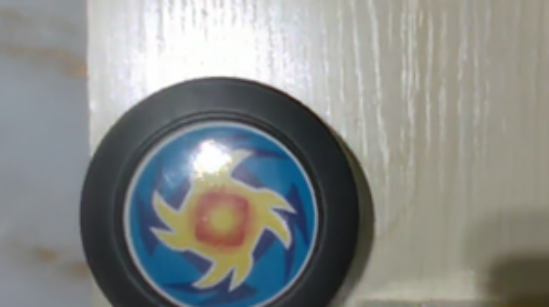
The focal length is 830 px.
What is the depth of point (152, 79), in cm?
24.2
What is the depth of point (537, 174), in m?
0.24
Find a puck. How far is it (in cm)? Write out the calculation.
Position in the image: (222, 218)
Edge pixels: (81, 216), (359, 216)
Span in pixels = 359 - 81 = 278 px
Actual span ≈ 7.3 cm
Depth = focal length · actual span / span in pixels = 830 · 7.3 / 278 = 21.8 cm
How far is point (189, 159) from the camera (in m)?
0.21
